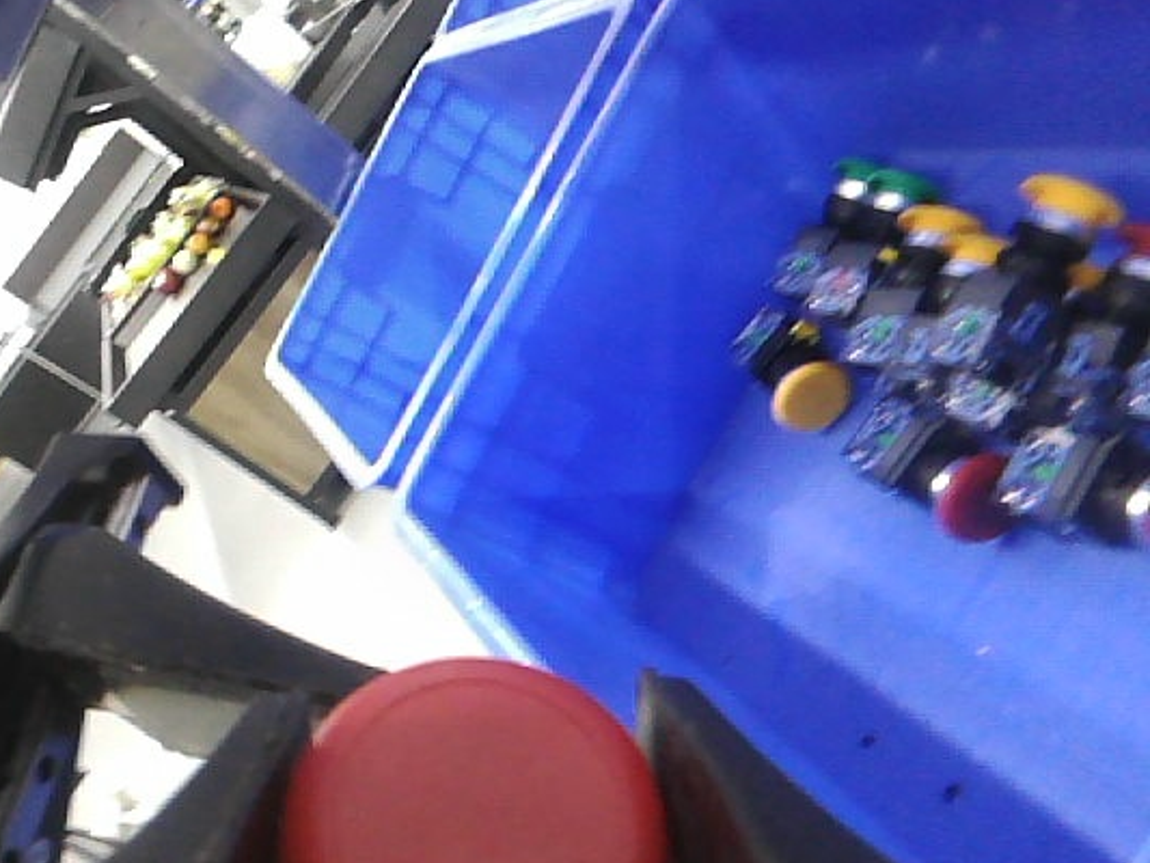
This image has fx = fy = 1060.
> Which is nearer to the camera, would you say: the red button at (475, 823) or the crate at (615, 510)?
the red button
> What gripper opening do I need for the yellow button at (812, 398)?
about 3.8 cm
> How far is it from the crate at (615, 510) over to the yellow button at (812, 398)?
about 12.8 cm
